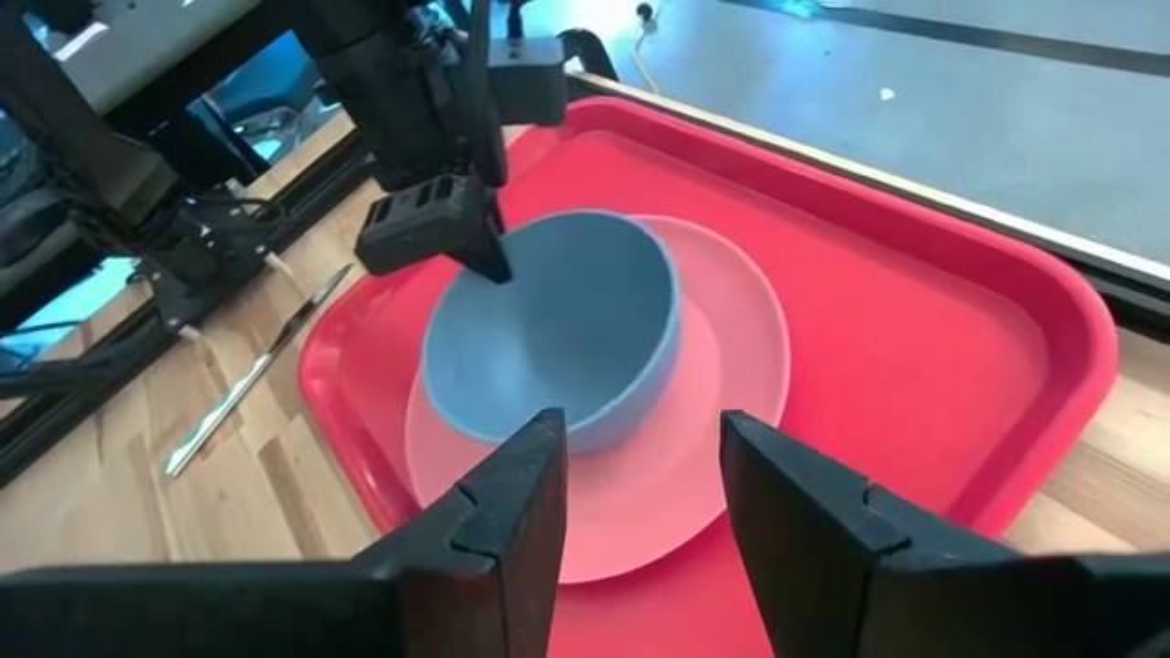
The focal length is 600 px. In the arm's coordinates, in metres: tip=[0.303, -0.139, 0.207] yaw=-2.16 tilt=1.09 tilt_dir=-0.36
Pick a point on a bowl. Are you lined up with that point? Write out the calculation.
Bowl: pixel (547, 339)
Where the gripper would land if lowered straight down: (808, 653)
Gap right in the image: about -0.116 m
Gap up in the image: about 0.179 m
Image right, in the arm's axes = (cos(yaw), sin(yaw)) = (cos(-2.16), sin(-2.16)) = (-0.556, -0.831)
Image up, in the arm's axes = (-sin(yaw), cos(yaw)) = (0.831, -0.556)
Move = gap right * image right + gap up * image up = -0.116 * (-0.556, -0.831) + 0.179 * (0.831, -0.556) = (0.213, -0.003) m
New position = tip + move = (0.303, -0.139) + (0.213, -0.003) = (0.516, -0.142) m
Length of the move = sqrt(0.213^2 + (-0.003)^2) = 0.213 m
Lined up (within 0.02 m)? 0.213 >= 0.02, so no
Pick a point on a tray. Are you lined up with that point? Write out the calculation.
Tray: pixel (951, 348)
Where the gripper would land if lowered straight down: (808, 653)
Gap right in the image: about 0.104 m
Gap up in the image: about 0.137 m
Image right, in the arm's axes = (cos(yaw), sin(yaw)) = (cos(-2.16), sin(-2.16)) = (-0.556, -0.831)
Image up, in the arm's axes = (-sin(yaw), cos(yaw)) = (0.831, -0.556)
Move = gap right * image right + gap up * image up = 0.104 * (-0.556, -0.831) + 0.137 * (0.831, -0.556) = (0.056, -0.163) m
New position = tip + move = (0.303, -0.139) + (0.056, -0.163) = (0.359, -0.302) m
Length of the move = sqrt(0.056^2 + (-0.163)^2) = 0.172 m
Lined up (within 0.02 m)? 0.172 >= 0.02, so no
